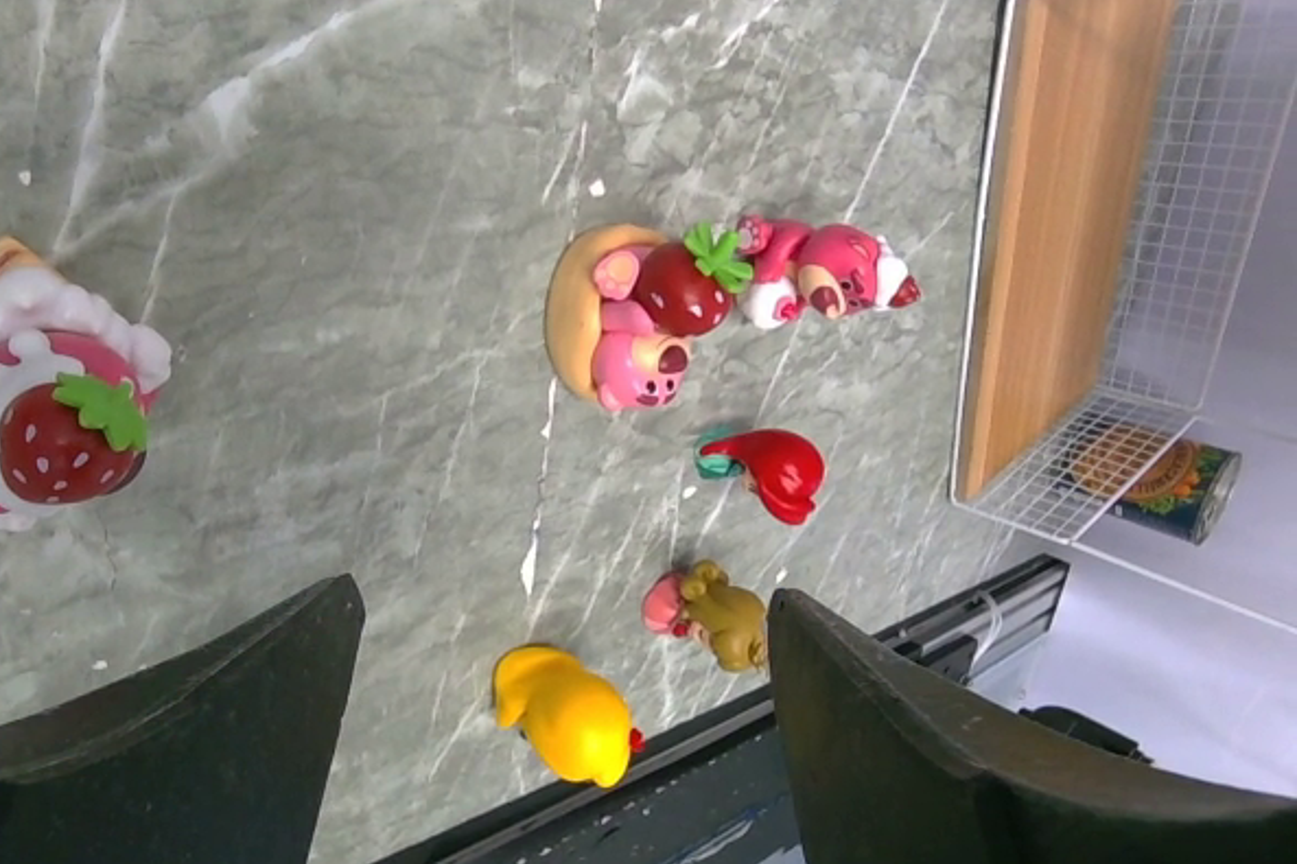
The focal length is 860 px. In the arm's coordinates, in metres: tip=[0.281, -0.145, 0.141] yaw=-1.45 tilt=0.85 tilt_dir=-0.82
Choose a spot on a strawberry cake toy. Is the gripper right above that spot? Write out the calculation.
Strawberry cake toy: pixel (31, 386)
Going straight down, the gripper lands at: (258, 418)
Gap right in the image ≈ -0.059 m
Gap up in the image ≈ 0.033 m
Image right, in the arm's axes = (cos(yaw), sin(yaw)) = (cos(-1.45), sin(-1.45)) = (0.121, -0.993)
Image up, in the arm's axes = (-sin(yaw), cos(yaw)) = (0.993, 0.121)
Move = gap right · image right + gap up · image up = -0.059 · (0.121, -0.993) + 0.033 · (0.993, 0.121) = (0.026, 0.063) m
New position = tip + move = (0.281, -0.145) + (0.026, 0.063) = (0.307, -0.082) m
Distance to move = √(0.026² + 0.063²) = 0.068 m
Lined up (within 0.02 m)? 0.068 ≥ 0.02, so no
